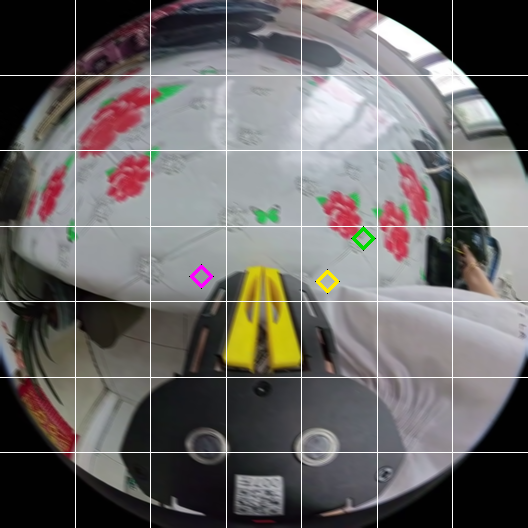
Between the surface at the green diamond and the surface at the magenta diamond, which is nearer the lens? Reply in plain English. The surface at the magenta diamond.
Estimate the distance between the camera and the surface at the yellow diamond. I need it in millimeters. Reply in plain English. Its depth is about 213 millimetres.
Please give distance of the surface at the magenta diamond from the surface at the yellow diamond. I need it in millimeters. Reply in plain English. I get 170 millimetres.
